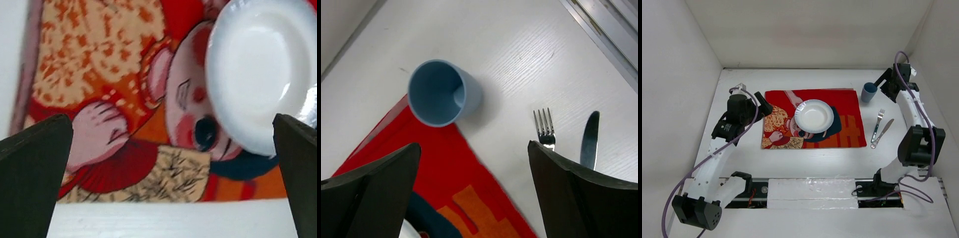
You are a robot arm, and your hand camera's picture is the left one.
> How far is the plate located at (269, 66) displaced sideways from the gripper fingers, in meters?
0.118 meters right
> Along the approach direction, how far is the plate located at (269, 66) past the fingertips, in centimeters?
21.7 centimeters
